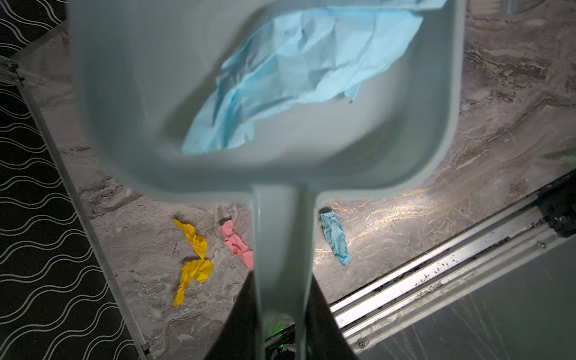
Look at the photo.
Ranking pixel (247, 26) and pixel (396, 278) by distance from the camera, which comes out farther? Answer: pixel (396, 278)
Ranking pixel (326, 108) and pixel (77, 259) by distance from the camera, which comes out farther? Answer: pixel (77, 259)
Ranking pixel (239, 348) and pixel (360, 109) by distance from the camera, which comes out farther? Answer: pixel (360, 109)
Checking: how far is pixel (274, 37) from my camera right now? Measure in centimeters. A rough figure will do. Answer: about 7 centimetres
